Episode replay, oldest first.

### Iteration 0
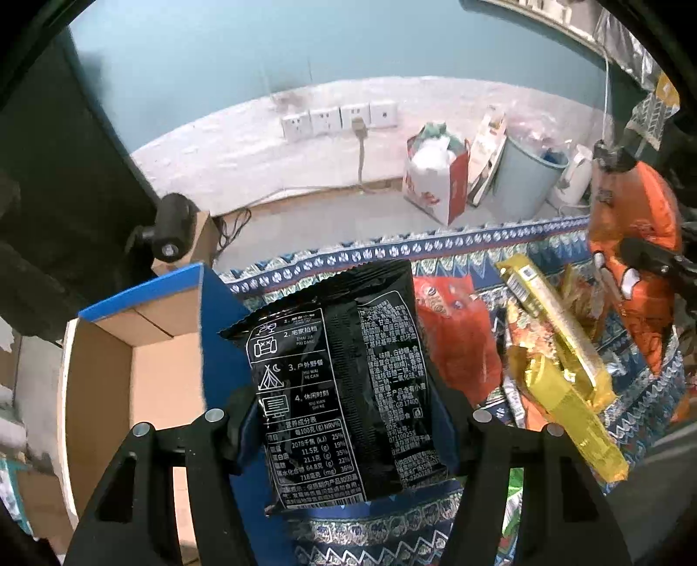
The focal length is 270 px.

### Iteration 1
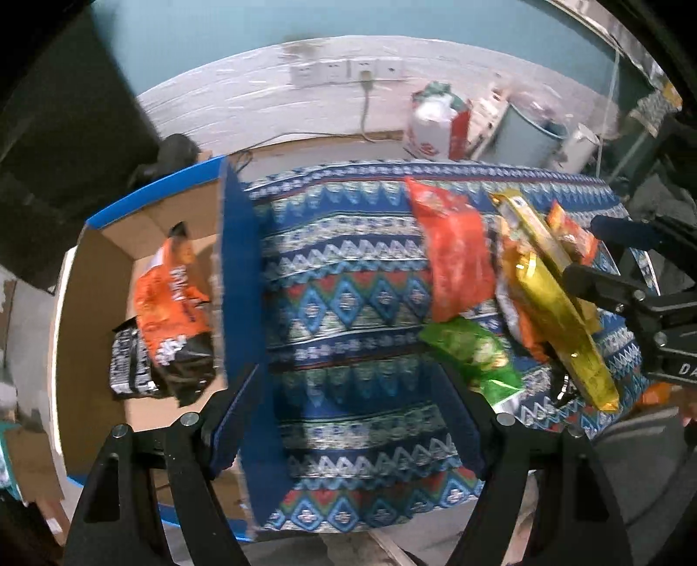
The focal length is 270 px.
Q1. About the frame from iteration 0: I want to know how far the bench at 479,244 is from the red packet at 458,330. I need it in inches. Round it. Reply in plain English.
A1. That's roughly 6 inches.


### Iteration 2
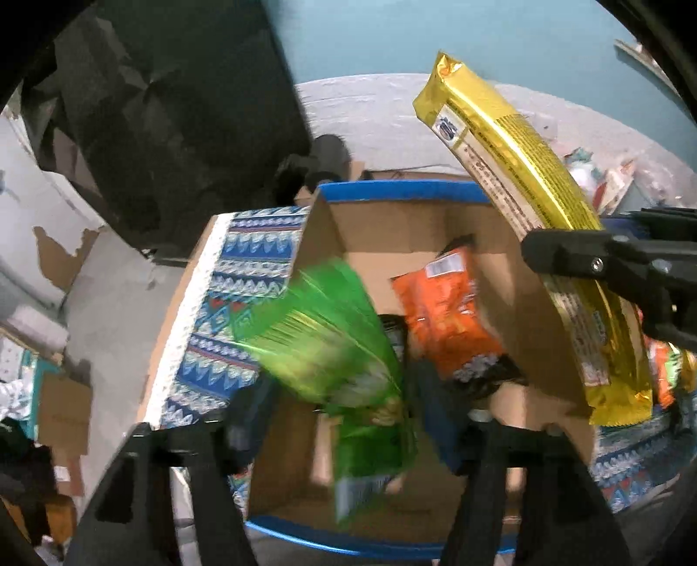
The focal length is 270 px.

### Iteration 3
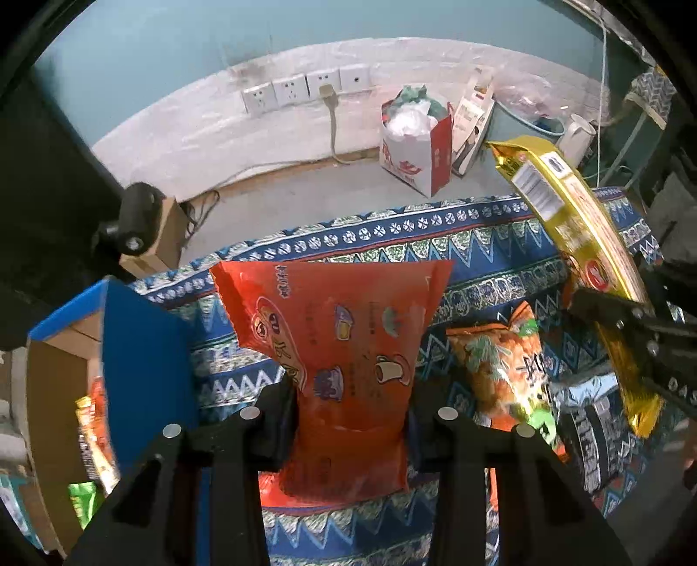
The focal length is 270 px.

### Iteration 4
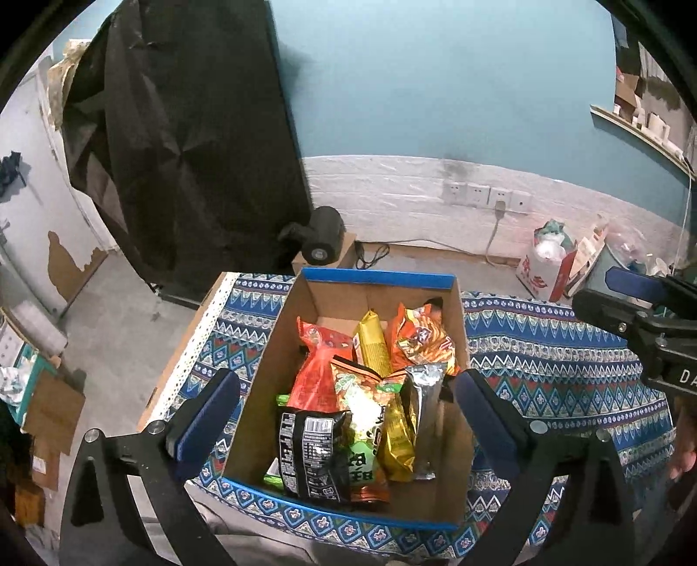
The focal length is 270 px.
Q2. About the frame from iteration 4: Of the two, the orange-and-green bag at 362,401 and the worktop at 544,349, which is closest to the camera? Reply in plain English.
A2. the orange-and-green bag

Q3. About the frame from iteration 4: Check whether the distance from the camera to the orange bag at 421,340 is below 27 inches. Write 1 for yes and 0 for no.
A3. 1

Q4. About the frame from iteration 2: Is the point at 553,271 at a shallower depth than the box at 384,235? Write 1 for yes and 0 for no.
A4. 1

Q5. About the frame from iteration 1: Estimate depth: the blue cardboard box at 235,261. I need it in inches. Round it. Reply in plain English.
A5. Roughly 8 inches from the viewpoint.

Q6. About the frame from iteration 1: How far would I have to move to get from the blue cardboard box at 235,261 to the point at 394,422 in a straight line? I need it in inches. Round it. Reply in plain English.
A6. 7 inches or so.

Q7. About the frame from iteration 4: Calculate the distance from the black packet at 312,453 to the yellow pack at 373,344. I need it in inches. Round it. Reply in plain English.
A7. About 6 inches apart.

